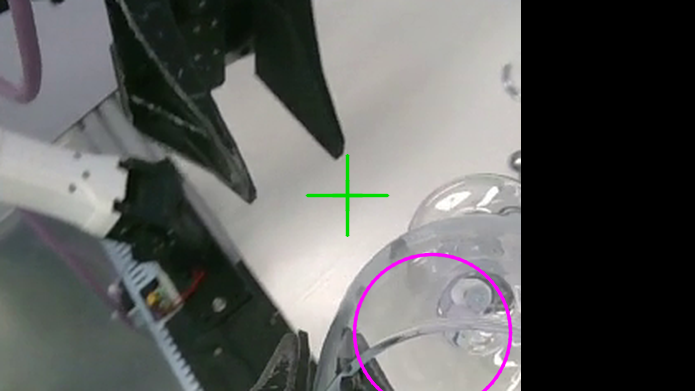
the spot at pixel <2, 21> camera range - 826 mm.
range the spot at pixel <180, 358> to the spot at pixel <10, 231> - 349 mm.
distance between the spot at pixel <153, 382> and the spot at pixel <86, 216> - 201 mm.
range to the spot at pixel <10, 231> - 912 mm.
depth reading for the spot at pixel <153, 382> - 701 mm.
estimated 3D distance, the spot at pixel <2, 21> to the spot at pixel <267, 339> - 494 mm.
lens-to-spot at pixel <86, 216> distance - 625 mm.
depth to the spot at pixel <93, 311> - 786 mm.
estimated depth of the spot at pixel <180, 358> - 700 mm.
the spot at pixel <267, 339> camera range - 664 mm.
